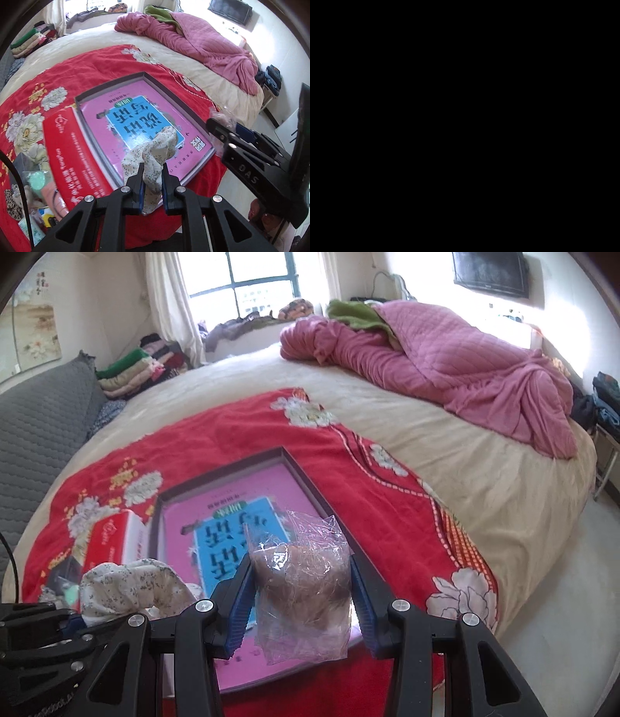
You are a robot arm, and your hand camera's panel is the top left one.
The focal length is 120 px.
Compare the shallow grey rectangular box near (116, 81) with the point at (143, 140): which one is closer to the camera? Closer: the point at (143, 140)
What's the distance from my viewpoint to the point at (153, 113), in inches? That's 11 inches.
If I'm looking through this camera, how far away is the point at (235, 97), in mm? Approximately 421 millimetres.
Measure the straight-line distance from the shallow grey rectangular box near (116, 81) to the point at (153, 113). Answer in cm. Close to 14 centimetres.
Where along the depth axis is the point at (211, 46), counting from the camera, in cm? 51 centimetres.
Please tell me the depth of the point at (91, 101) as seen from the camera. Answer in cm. Maybe 27 centimetres.
